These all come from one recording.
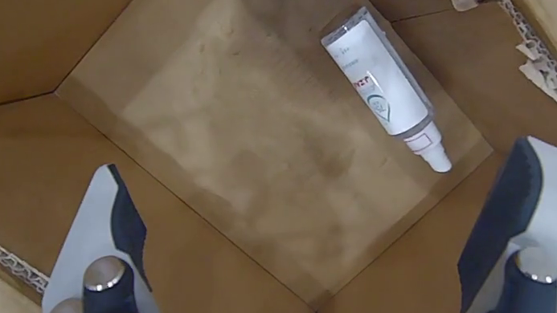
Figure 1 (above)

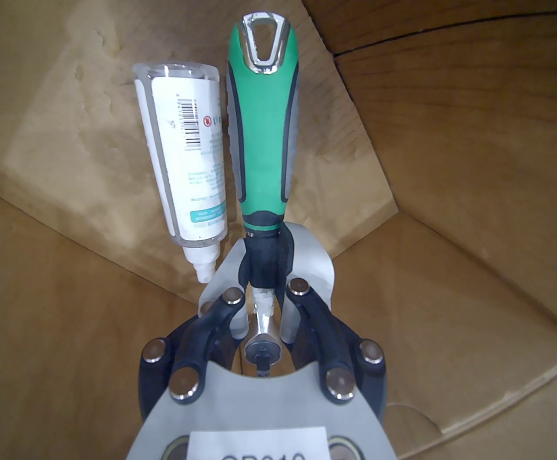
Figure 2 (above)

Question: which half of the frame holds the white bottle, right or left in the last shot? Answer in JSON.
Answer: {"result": "left"}

